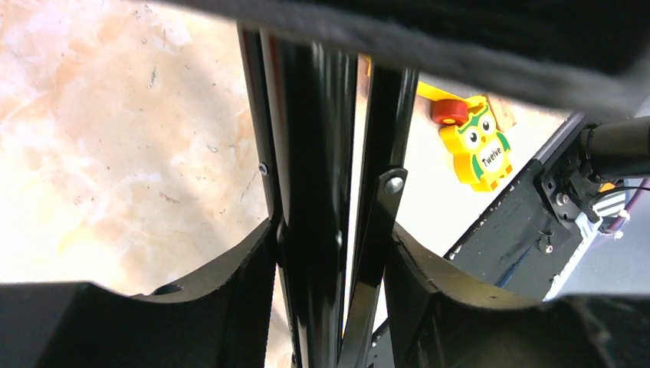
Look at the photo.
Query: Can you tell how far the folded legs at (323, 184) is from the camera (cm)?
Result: Depth: 8.9cm.
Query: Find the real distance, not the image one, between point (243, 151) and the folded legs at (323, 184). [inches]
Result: Roughly 5.4in.
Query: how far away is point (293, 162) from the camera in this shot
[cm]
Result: The camera is 8.6cm from point (293, 162).
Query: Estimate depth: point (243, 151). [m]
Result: About 0.213m.
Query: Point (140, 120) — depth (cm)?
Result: It's about 18.7cm away.
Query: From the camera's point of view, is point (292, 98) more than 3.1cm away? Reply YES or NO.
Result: YES
